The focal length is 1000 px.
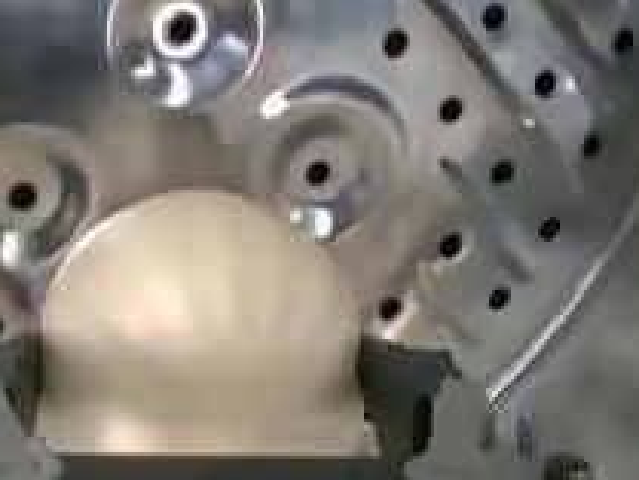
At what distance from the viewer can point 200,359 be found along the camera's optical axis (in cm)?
21.8

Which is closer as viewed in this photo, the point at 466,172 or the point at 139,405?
the point at 139,405

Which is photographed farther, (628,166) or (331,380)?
(628,166)

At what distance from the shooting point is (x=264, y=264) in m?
0.23

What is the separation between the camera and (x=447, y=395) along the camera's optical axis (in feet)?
0.65

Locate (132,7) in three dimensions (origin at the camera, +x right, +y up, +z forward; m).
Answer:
(-0.040, 0.049, 0.206)

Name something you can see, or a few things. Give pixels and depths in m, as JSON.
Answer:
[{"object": "cream-white round bun", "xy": [191, 328], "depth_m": 0.219}]

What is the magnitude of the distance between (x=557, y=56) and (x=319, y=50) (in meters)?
0.07

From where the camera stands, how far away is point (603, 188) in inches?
11.12

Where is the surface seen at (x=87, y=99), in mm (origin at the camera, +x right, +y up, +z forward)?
(-50, 30, 211)

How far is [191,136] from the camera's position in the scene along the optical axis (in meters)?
0.23

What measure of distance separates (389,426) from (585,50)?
113 mm

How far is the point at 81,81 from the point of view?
0.21 meters

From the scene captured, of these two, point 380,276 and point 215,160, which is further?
point 380,276

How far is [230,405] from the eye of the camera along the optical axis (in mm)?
219

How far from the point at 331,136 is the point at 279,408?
0.06 meters

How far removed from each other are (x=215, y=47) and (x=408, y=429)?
3.50 inches

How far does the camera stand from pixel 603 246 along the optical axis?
0.946ft
